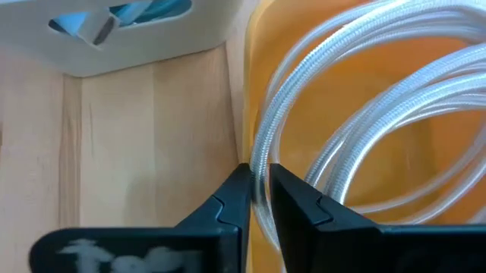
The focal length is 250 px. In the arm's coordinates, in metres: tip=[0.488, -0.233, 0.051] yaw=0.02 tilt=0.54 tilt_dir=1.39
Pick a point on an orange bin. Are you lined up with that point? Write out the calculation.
Orange bin: at (418, 152)
Going straight down, the gripper lands at: (265, 178)
Gap right in the picture ~ 0.118 m
Gap up in the picture ~ 0.019 m
Picture right, in the arm's axes = (cos(yaw), sin(yaw)) = (cos(0.02), sin(0.02)) = (1.000, 0.020)
Picture up, in the arm's axes = (-sin(yaw), cos(yaw)) = (-0.020, 1.000)
Move = gap right * picture right + gap up * picture up = 0.118 * (1.000, 0.020) + 0.019 * (-0.020, 1.000) = (0.118, 0.021) m
Goal = tip + move = (0.488, -0.233) + (0.118, 0.021) = (0.606, -0.212) m
Length of the move = sqrt(0.118**2 + 0.021**2) = 0.120 m
Lined up (within 0.02 m)? 0.120 >= 0.02, so no
